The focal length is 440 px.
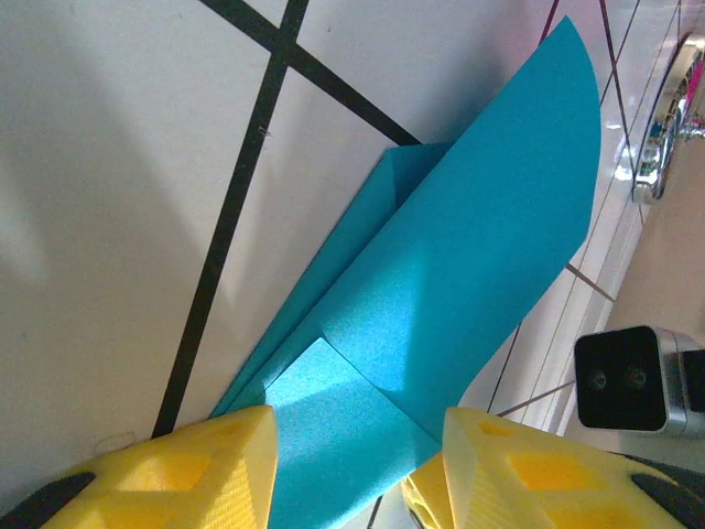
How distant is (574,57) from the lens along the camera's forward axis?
4.21 inches

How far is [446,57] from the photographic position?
107 mm

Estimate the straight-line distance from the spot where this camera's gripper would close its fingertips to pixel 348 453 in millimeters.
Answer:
19

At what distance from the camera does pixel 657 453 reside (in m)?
0.166

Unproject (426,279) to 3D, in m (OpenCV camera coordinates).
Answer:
(0.018, 0.003, 0.105)

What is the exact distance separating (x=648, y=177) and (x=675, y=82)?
76 mm

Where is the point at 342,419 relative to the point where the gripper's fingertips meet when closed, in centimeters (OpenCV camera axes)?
(-0.3, 0.2, 1.0)

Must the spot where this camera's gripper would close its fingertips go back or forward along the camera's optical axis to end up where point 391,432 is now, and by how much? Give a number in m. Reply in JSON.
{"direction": "forward", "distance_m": 0.021}

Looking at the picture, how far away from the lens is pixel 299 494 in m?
0.106

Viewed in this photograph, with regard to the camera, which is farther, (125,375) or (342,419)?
(342,419)

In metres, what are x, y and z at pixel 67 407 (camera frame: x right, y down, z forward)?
(-0.041, 0.020, 0.062)

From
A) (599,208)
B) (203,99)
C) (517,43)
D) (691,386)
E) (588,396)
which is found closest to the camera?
(203,99)

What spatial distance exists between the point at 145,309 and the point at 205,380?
0.067 feet

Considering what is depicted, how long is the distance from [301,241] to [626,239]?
18.67 inches

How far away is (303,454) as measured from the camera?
10.1 centimetres

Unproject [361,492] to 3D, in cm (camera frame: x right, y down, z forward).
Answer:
(0.3, 6.2, 11.9)

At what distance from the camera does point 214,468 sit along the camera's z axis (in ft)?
0.215

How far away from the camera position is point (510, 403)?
0.274 m

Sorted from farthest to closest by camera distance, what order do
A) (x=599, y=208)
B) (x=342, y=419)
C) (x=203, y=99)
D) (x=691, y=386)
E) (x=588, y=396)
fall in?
(x=599, y=208) → (x=588, y=396) → (x=691, y=386) → (x=342, y=419) → (x=203, y=99)

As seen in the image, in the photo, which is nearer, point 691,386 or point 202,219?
point 202,219

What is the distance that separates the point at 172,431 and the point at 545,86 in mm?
112

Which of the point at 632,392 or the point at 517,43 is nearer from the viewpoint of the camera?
the point at 517,43

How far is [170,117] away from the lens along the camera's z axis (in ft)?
0.200

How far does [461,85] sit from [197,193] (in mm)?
81

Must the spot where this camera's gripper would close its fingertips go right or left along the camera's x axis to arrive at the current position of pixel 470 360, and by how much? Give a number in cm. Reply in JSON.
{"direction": "right", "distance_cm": 3.3}

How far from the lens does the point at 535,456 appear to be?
0.070 metres

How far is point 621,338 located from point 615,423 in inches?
1.36
